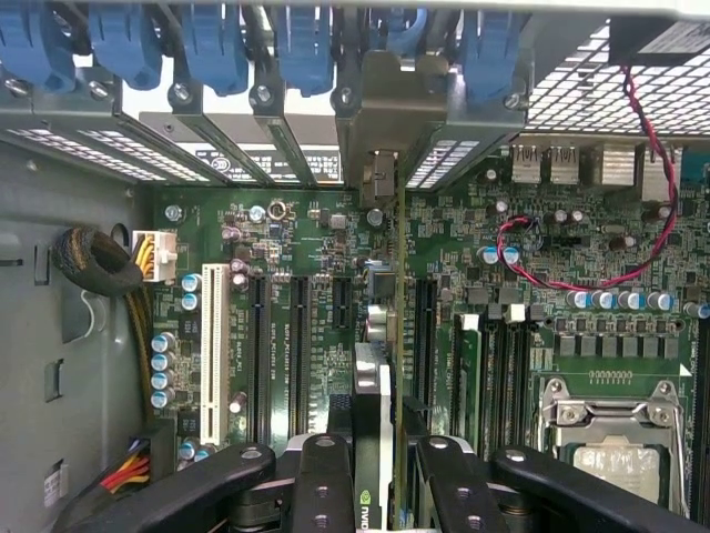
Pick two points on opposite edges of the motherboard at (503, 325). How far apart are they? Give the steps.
Actual size ≈ 27.3 cm
Opposite edges: (154, 300), (698, 340)
Apparent size = √((698 - 154)² + (340 - 300)²) = 545 px
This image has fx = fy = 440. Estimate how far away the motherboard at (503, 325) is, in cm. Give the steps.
Distance = focal length · actual size / apparent size = 440 · 27.3 / 545 = 22.0 cm
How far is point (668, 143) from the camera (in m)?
0.185
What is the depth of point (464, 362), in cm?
21.6
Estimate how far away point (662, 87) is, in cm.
13.1
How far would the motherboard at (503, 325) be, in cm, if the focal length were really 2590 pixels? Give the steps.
Distance = focal length · actual size / apparent size = 2590 · 27.3 / 545 = 129.7 cm
